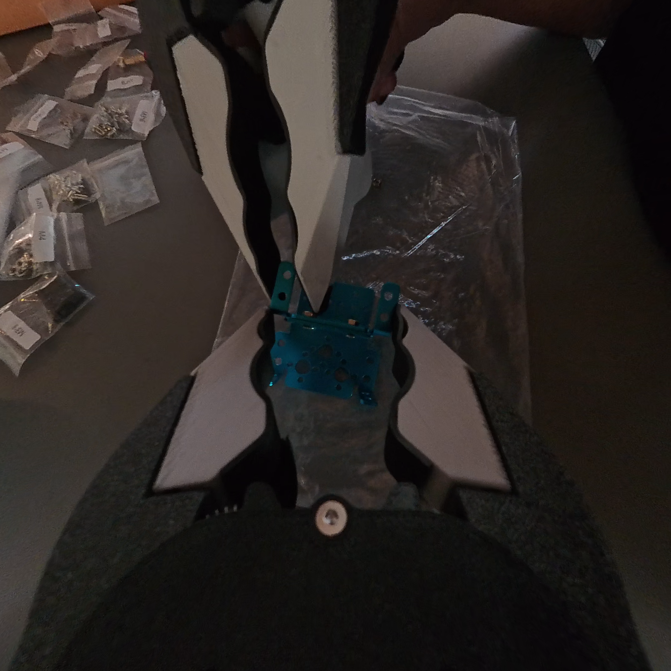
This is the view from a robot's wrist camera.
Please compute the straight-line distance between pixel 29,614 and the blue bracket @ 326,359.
About 0.183 metres apart.
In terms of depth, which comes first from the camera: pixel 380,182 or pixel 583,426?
Pixel 583,426, I think.
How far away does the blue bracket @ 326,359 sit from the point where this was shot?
The camera is 0.150 metres from the blue bracket @ 326,359.
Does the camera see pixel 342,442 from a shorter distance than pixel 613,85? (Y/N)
Y
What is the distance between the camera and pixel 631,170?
It's 0.185 metres away.
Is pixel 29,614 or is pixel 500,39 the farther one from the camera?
It's pixel 500,39.
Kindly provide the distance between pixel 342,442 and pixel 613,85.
That's roughly 0.311 metres.
